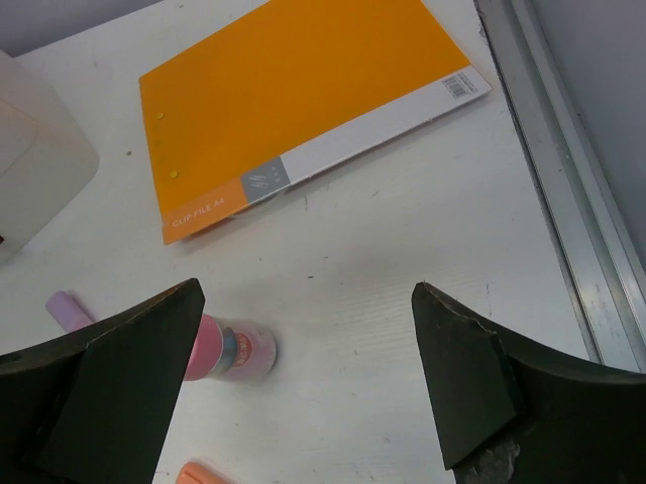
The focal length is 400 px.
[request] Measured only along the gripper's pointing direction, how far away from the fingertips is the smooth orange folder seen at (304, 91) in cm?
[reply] 27.7cm
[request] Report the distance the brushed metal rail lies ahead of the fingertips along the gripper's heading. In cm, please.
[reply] 15.6cm
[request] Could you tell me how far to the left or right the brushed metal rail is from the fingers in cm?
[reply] right 19.7cm
